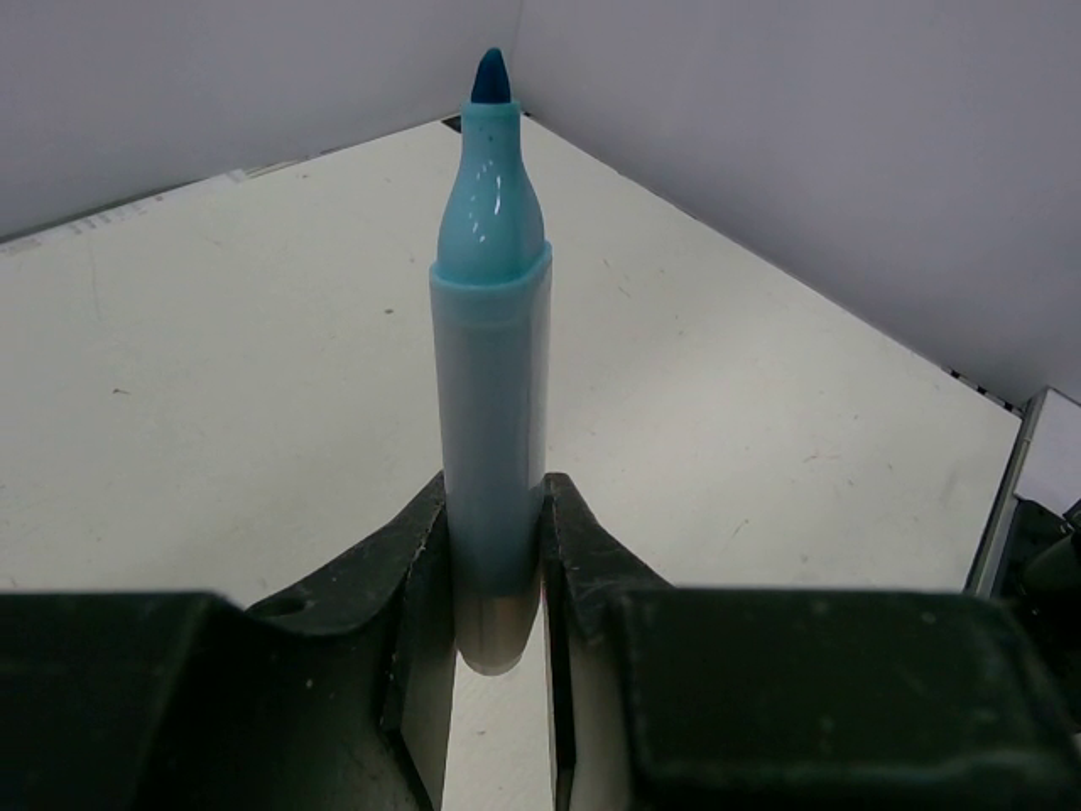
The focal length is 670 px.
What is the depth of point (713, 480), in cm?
51.2
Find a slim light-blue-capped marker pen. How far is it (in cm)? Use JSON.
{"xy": [494, 261], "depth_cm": 8.4}
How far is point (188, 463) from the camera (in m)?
0.423
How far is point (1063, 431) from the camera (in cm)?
64.2
